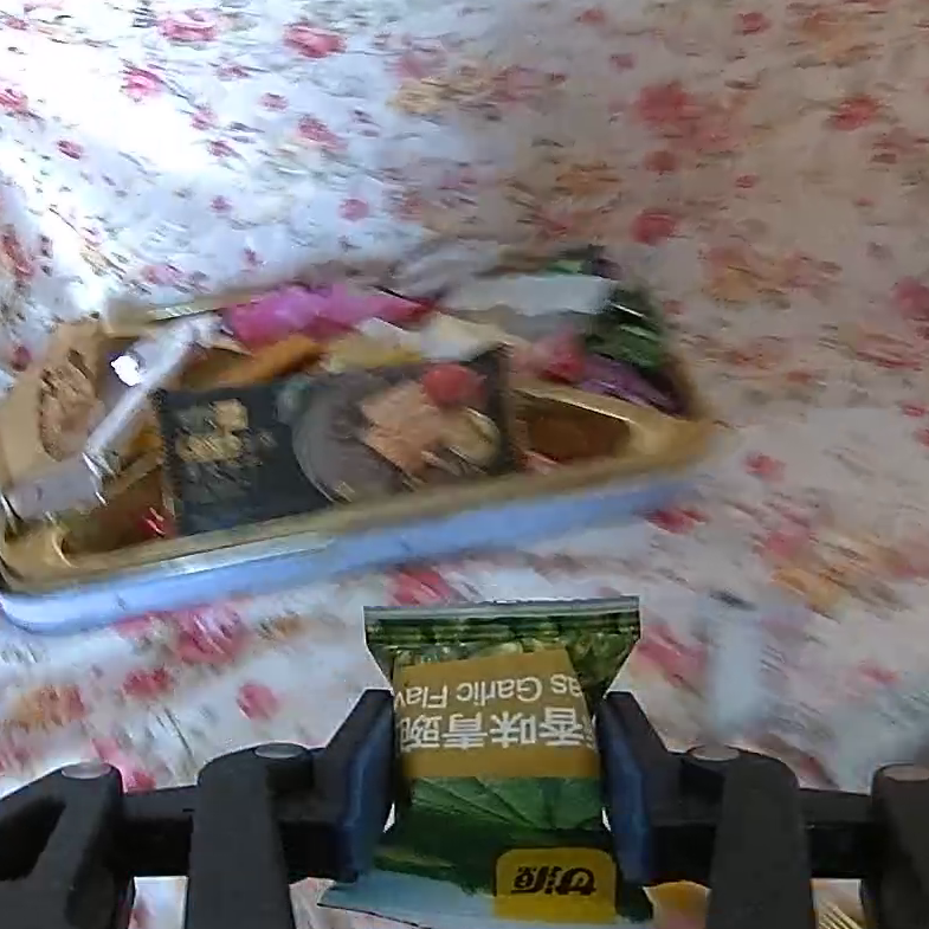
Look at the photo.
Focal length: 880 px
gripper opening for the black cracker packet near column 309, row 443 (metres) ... 0.049
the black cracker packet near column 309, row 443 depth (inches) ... 12.4
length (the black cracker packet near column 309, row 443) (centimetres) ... 13.4
